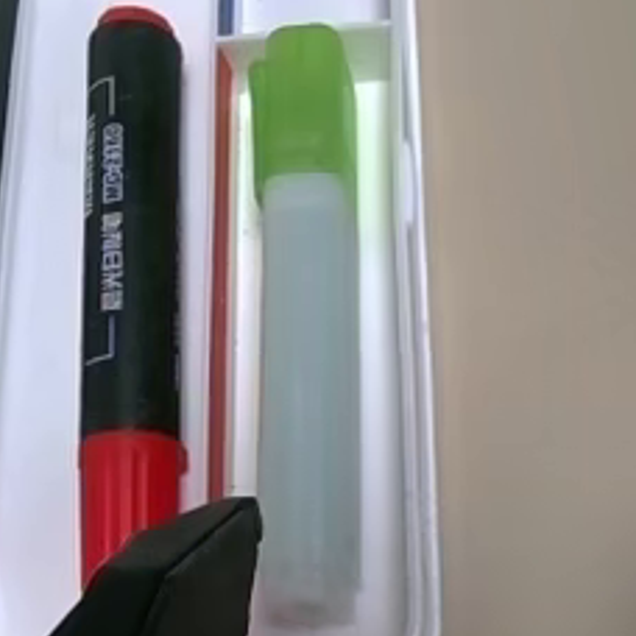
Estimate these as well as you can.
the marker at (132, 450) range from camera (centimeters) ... 19.3
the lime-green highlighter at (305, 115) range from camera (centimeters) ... 20.7
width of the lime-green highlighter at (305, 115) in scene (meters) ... 0.017
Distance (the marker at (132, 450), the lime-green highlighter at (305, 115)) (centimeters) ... 7.1
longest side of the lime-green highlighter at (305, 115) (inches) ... 4.5
